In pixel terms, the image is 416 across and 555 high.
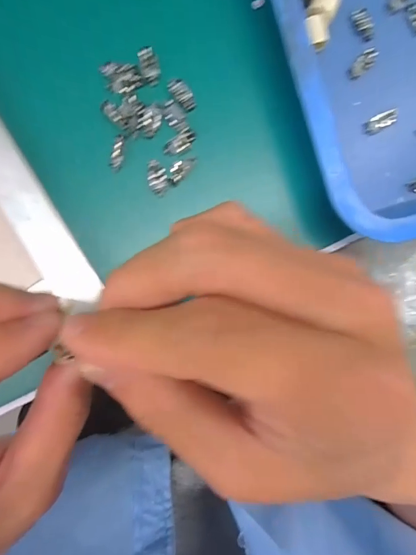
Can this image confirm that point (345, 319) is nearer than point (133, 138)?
Yes

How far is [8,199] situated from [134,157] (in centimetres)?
9.2

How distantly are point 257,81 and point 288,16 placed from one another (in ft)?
0.176

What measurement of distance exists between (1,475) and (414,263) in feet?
2.541

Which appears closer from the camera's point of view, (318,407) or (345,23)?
(318,407)

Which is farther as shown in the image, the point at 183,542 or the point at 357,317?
the point at 183,542

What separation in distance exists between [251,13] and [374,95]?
11.6 cm

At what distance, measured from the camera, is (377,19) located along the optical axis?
290mm

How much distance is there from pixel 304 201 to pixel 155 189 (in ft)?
0.435

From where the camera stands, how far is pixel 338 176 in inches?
9.99

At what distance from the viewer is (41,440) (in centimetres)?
12.4

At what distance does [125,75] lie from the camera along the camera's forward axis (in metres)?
0.270

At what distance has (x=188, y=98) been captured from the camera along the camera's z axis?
0.907 ft

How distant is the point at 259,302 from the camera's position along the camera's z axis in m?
0.092

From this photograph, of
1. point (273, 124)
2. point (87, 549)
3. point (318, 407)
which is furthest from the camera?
point (273, 124)

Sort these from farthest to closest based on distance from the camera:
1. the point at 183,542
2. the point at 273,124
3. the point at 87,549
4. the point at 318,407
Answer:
the point at 273,124, the point at 183,542, the point at 87,549, the point at 318,407

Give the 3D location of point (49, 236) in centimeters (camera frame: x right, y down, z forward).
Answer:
(-10.8, -2.8, 25.3)

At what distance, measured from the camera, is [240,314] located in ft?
0.284

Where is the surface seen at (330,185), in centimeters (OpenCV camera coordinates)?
(8.4, -6.4, 25.5)

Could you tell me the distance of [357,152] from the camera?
0.293m

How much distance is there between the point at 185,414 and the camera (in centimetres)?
10.8

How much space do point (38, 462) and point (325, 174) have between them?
9.13 inches

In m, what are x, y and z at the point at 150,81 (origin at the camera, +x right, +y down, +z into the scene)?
(-0.043, -0.146, 0.275)
